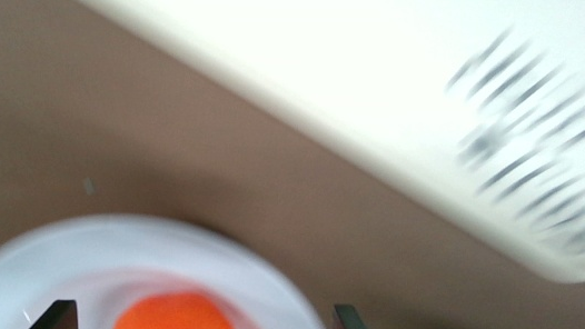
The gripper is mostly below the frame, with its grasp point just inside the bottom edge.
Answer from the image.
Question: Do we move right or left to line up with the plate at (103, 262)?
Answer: I'd say left.

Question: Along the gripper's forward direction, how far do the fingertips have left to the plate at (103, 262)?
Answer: 7.3 cm along the approach axis.

